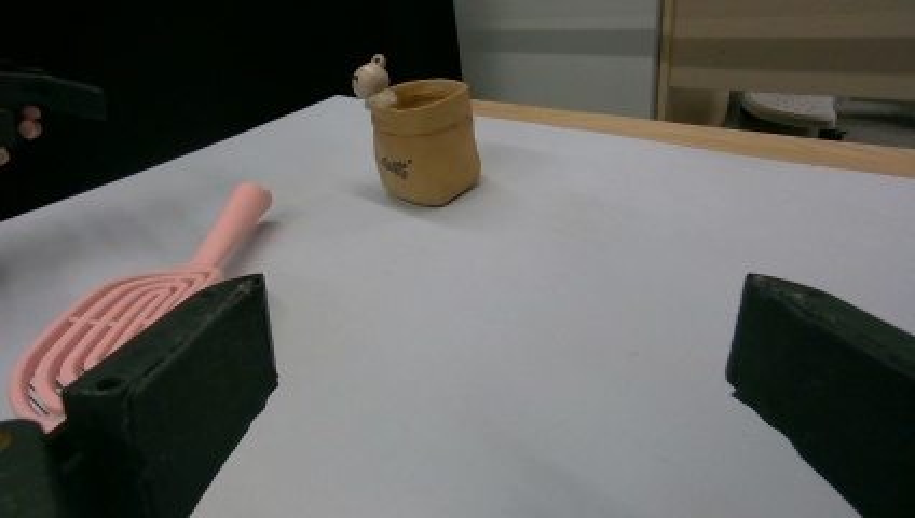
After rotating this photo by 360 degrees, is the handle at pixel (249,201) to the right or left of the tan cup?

Left

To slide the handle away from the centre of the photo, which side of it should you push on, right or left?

Right

